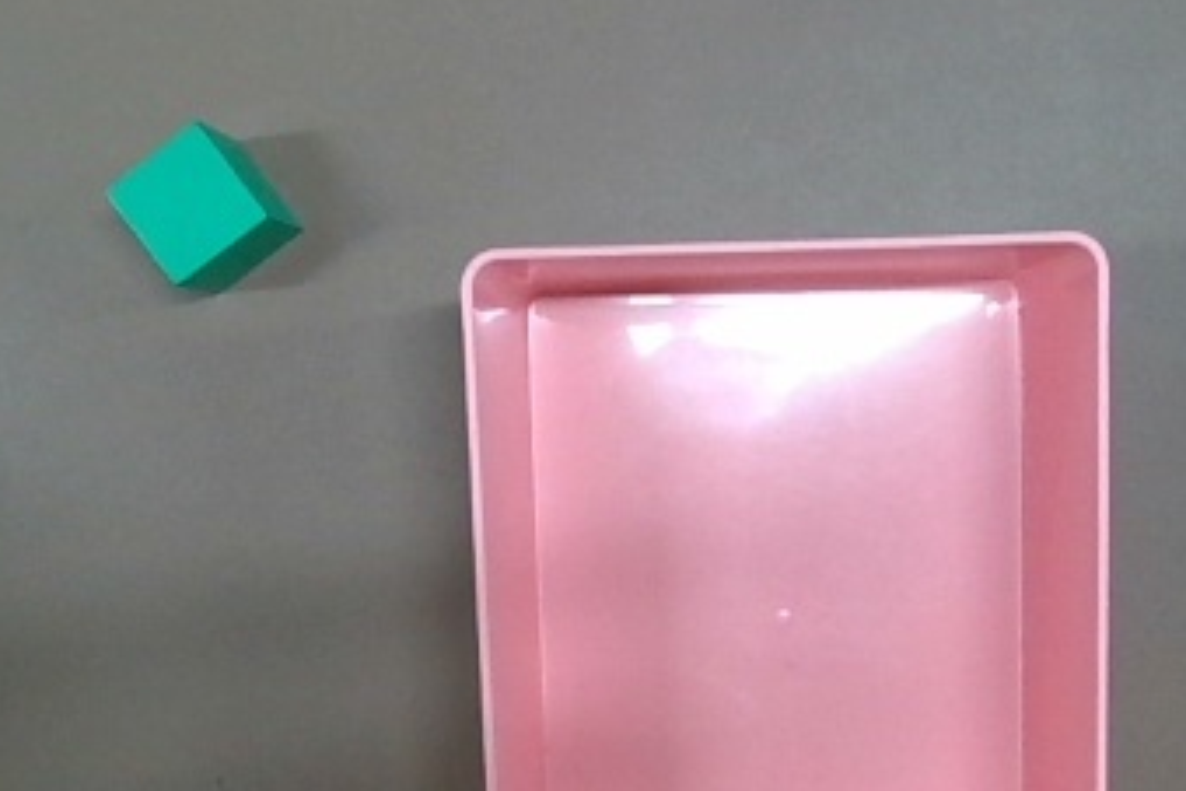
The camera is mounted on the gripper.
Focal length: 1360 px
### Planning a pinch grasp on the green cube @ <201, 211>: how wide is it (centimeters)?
5.4 cm

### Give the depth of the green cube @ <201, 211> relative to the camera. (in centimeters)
55.1 cm

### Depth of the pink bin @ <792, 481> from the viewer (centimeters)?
60.7 cm

